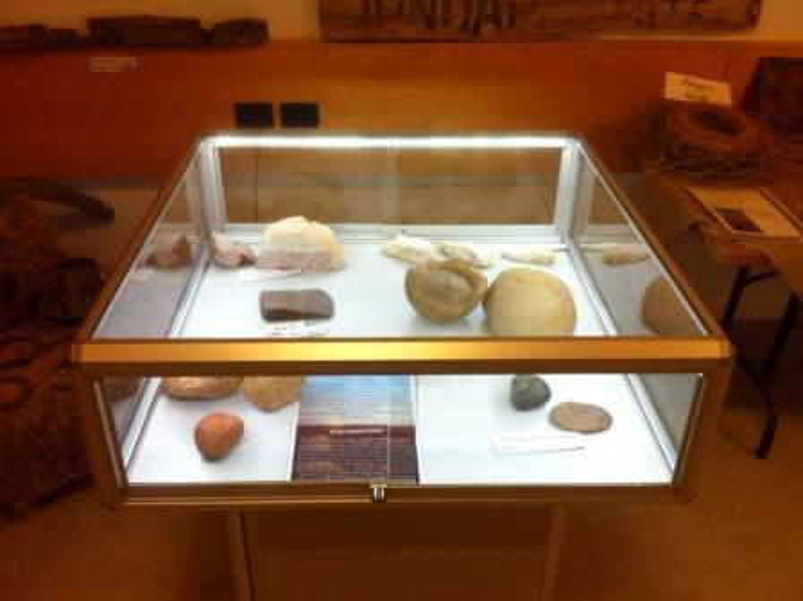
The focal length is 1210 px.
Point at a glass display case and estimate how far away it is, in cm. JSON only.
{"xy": [397, 332], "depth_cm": 182.6}
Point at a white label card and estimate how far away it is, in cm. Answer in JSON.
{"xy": [536, 442], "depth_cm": 183.2}
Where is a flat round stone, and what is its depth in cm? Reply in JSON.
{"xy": [581, 417], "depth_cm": 186.0}
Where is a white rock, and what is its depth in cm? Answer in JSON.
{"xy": [300, 246], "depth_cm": 218.3}
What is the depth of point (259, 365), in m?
1.603
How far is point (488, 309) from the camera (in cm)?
192.5
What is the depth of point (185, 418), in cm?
185.0
